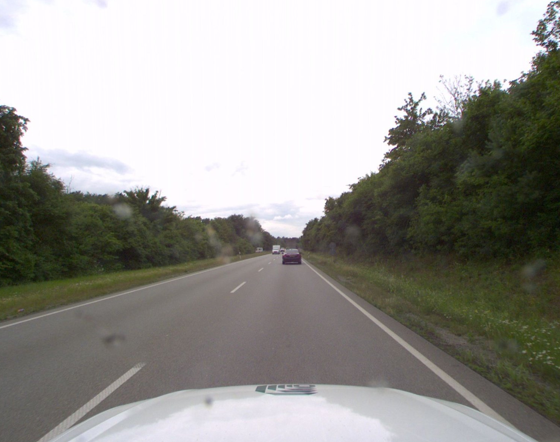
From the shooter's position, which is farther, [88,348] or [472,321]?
[472,321]

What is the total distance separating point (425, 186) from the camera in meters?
22.0

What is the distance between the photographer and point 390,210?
23.2 m

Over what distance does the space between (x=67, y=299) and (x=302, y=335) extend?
9.25 meters

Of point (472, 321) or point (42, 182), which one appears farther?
point (42, 182)

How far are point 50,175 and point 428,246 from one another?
28.4 metres

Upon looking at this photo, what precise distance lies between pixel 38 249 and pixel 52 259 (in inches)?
43.4

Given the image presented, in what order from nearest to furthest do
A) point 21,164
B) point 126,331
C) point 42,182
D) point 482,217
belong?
point 126,331, point 482,217, point 21,164, point 42,182

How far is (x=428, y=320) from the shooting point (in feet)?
24.9

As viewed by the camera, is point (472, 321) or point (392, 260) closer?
point (472, 321)

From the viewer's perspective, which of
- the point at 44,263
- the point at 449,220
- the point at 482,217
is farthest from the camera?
the point at 44,263

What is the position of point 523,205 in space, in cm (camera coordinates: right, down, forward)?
(774, -44, 1166)

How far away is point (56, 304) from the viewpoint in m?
10.2

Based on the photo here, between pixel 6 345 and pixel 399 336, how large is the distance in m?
6.50

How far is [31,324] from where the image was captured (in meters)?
7.61

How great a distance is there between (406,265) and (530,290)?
37.2ft

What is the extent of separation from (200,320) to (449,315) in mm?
5303

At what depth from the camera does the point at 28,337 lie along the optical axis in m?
6.40

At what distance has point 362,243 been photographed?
3619 cm

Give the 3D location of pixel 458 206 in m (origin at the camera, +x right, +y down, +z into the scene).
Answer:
(7.03, -0.51, 14.47)

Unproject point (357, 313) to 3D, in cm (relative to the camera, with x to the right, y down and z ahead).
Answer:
(176, 209, 820)

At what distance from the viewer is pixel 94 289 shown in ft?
48.5

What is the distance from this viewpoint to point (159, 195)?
57066 millimetres
